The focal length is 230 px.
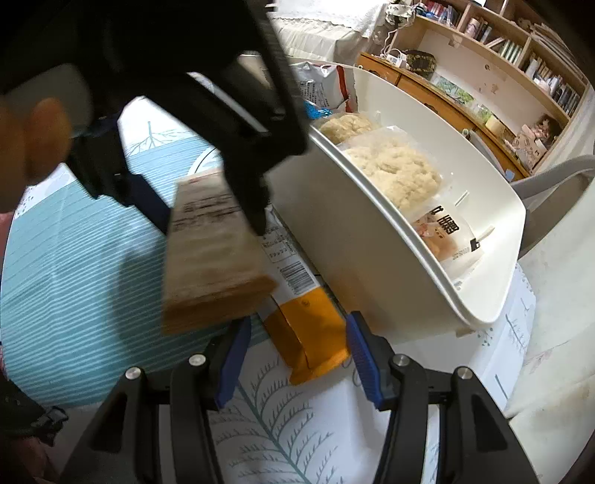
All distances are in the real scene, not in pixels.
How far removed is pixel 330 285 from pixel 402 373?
95mm

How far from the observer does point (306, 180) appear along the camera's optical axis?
0.13m

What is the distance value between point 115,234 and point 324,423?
211 millimetres

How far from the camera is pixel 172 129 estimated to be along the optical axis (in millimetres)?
226

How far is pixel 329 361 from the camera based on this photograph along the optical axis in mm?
120

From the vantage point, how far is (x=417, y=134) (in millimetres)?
258

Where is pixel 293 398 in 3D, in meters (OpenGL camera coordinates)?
(-0.003, -0.087, -0.121)

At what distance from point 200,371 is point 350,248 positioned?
0.09 m

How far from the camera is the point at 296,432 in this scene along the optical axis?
0.359ft

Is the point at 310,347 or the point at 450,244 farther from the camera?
the point at 450,244

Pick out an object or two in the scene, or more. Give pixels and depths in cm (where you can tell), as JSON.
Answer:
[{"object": "grey chair", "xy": [550, 178]}, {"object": "basket", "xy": [356, 223], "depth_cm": 10.9}, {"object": "pale floor", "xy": [558, 365]}]

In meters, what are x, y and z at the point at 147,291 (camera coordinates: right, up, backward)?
(-0.105, -0.024, -0.132)

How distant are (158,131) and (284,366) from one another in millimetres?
301

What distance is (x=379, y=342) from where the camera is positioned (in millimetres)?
87

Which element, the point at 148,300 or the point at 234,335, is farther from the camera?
the point at 148,300

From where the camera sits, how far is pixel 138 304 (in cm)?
12.6

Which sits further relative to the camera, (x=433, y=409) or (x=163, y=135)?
(x=163, y=135)

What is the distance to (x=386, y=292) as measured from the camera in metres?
0.11
